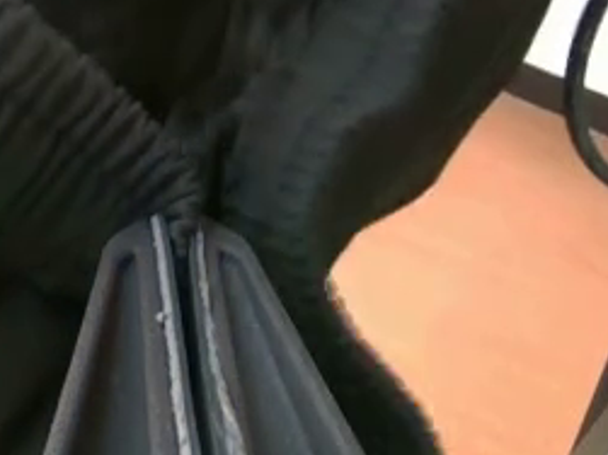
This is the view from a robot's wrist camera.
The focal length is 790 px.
[request] Depth to the surface at [582, 260], please. Use m.
[reply] roughly 1.52 m
[request] Any idea how far the surface at [599, 272] is from the surface at [524, 337] (m)?
[reply] roughly 0.20 m
[request] Distance of the surface at [524, 315] from the lens (m)?
[reply] roughly 1.44 m
[request] Quick one: depth of the surface at [546, 102] (m)?
[reply] roughly 1.63 m
[request] Could you estimate how far the surface at [444, 204] is from the camera (m)?
[reply] roughly 1.50 m
[request] what's the real distance the surface at [524, 315] to the surface at [582, 260]
Use m.
[reply] roughly 0.16 m
[request] i need the depth for the surface at [422, 226]
Use m.
[reply] roughly 1.47 m
